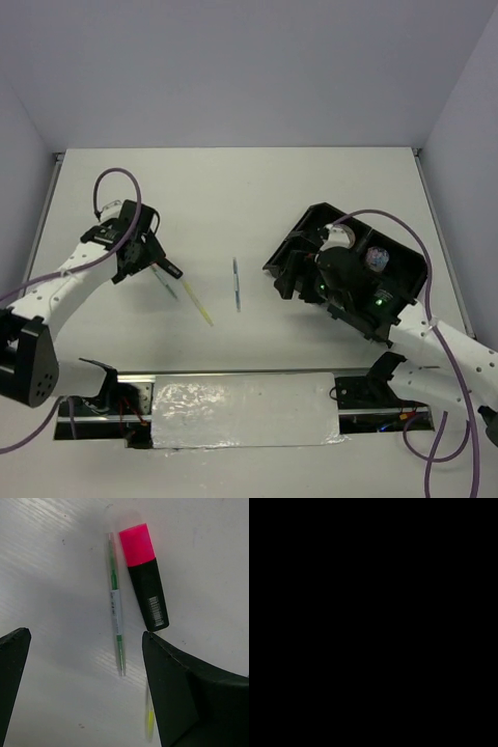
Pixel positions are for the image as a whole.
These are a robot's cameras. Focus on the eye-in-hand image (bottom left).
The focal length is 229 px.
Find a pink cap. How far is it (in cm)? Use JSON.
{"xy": [137, 545], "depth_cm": 20.0}
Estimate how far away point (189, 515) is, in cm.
20.8
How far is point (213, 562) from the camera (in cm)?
22.3
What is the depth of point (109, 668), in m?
0.25
